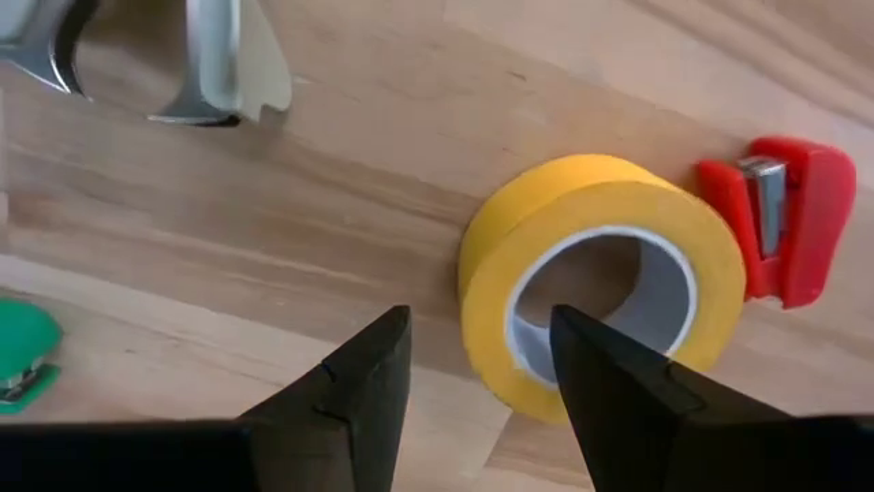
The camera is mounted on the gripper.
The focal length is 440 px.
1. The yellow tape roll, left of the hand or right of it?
right
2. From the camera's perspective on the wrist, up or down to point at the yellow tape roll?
up
